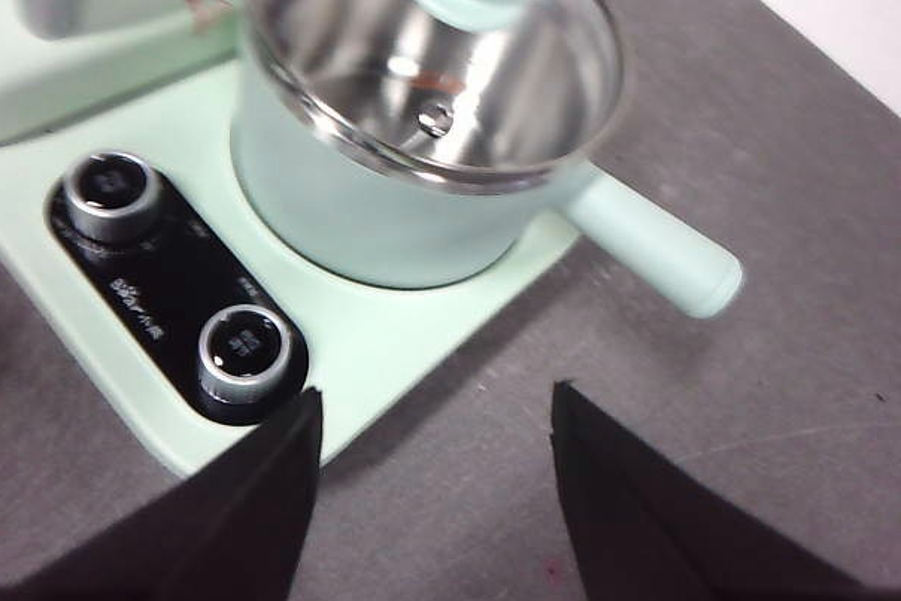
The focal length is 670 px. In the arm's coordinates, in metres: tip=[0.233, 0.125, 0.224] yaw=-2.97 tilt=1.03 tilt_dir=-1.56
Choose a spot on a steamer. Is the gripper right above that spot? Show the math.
Steamer: at (394, 190)
Where the gripper would land: (305, 597)
Offset right in the image ≈ 0.001 m
Offset up in the image ≈ 0.110 m
Image right, in the arm's axes = (cos(yaw), sin(yaw)) = (cos(-2.97), sin(-2.97)) = (-0.985, -0.171)
Image up, in the arm's axes = (-sin(yaw), cos(yaw)) = (0.171, -0.985)
Move = offset right × image right + offset up × image up = 0.001 × (-0.985, -0.171) + 0.110 × (0.171, -0.985) = (0.018, -0.109) m
Target = tip + move = (0.233, 0.125) + (0.018, -0.109) = (0.251, 0.016) m
Distance to move = √(0.018² + (-0.109)²) = 0.110 m
Lined up (within 0.02 m)? 0.110 ≥ 0.02, so no
